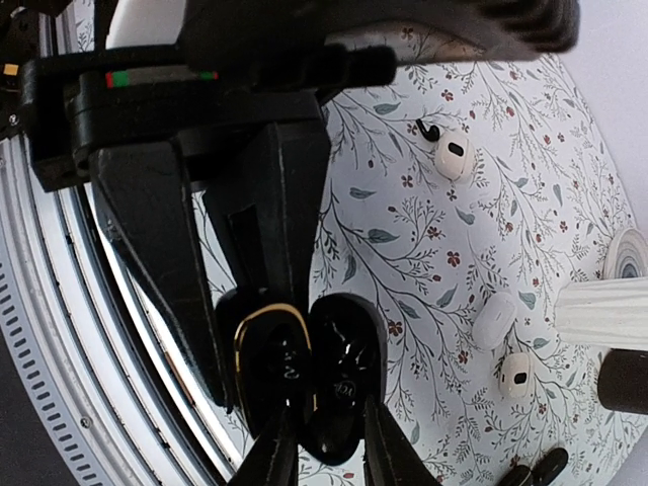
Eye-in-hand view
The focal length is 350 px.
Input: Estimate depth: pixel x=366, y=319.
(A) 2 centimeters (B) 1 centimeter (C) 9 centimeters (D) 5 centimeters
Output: (C) 9 centimeters
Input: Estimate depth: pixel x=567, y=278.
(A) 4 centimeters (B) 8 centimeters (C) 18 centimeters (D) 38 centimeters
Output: (D) 38 centimeters
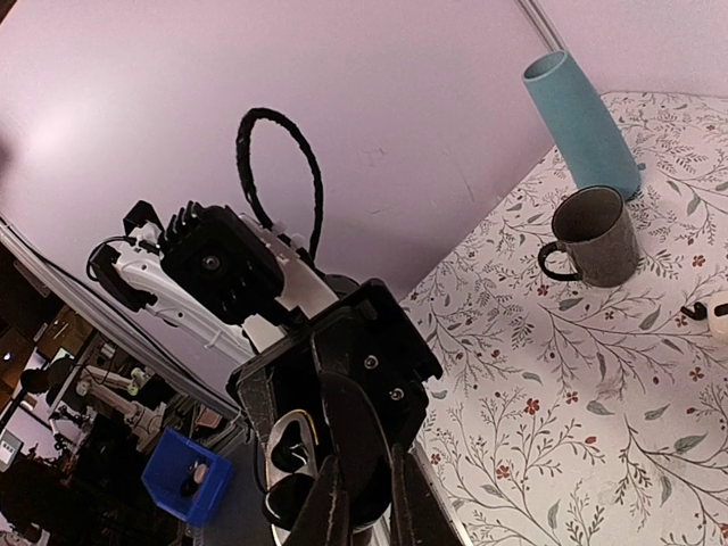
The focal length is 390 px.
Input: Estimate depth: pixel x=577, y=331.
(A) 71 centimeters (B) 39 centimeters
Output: (B) 39 centimeters
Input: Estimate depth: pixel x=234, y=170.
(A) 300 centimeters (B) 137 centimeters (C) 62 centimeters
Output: (C) 62 centimeters
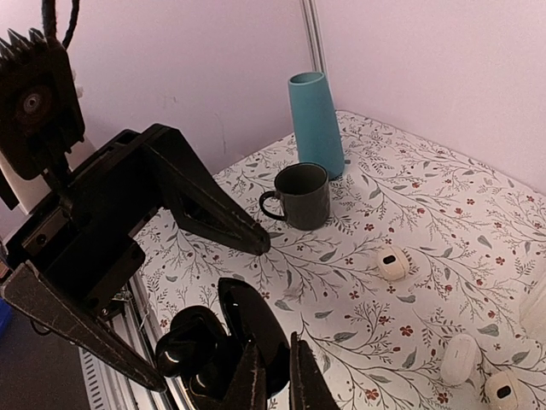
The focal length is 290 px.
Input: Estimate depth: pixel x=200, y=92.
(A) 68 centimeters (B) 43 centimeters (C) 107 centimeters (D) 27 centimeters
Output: (A) 68 centimeters
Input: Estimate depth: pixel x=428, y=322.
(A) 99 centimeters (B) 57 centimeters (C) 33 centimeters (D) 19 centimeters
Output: (C) 33 centimeters
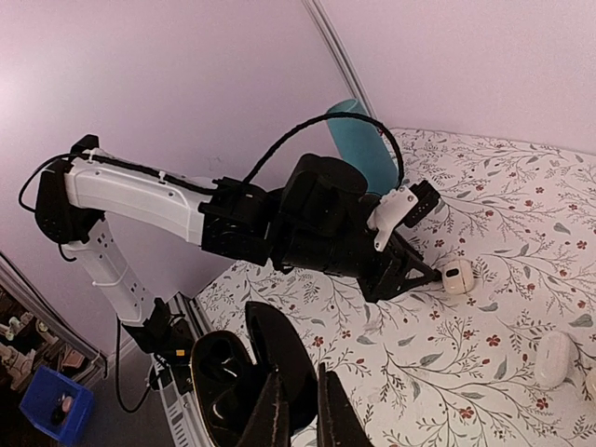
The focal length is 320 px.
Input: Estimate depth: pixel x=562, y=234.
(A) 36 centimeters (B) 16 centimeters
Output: (A) 36 centimeters
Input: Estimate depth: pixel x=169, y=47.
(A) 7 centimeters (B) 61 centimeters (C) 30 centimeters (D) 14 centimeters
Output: (B) 61 centimeters
